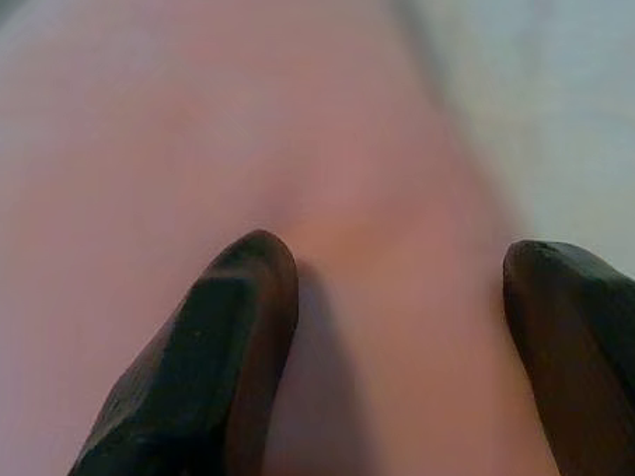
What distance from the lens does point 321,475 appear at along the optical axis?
0.093 metres

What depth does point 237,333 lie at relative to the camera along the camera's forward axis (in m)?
0.070

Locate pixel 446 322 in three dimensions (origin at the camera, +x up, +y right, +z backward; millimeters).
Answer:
(-15, 23, -102)

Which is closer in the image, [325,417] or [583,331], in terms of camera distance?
[583,331]

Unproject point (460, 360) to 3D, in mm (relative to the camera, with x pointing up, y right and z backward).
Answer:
(-21, 25, -99)

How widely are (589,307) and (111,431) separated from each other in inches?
2.29

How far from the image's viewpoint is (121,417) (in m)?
0.064

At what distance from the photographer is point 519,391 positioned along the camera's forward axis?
0.088 m

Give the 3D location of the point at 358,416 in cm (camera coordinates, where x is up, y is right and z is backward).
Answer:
(-2.9, 0.7, -9.5)

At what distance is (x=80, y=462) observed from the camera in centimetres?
6.4

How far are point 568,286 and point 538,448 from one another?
0.026 meters

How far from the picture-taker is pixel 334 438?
94 mm

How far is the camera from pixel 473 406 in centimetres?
9.3

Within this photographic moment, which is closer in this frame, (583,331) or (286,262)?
(583,331)

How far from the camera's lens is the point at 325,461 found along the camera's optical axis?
0.094 metres

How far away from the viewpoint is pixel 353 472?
92 millimetres

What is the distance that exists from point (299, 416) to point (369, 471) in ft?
0.047

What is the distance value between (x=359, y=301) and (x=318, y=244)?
18mm
